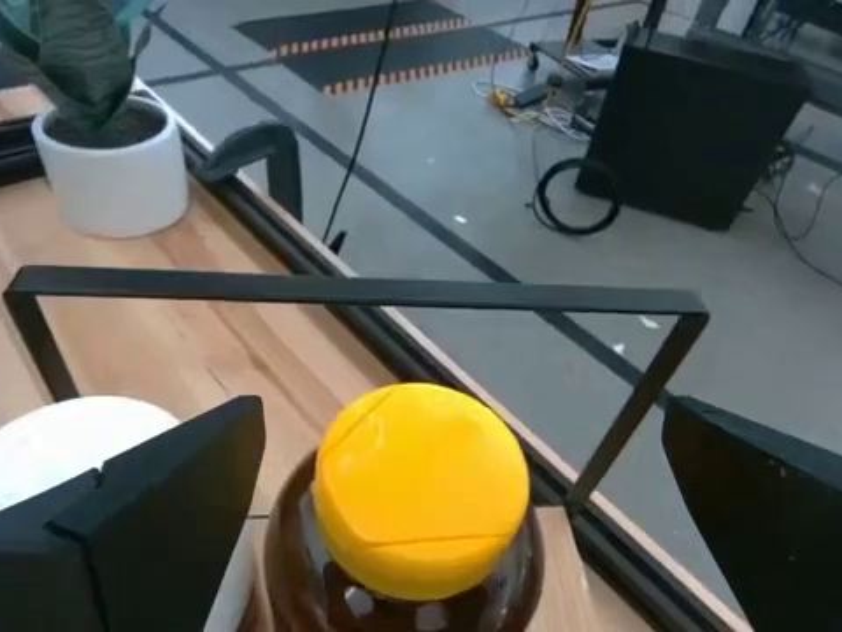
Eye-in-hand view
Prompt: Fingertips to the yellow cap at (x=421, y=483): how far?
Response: 0.8 in.

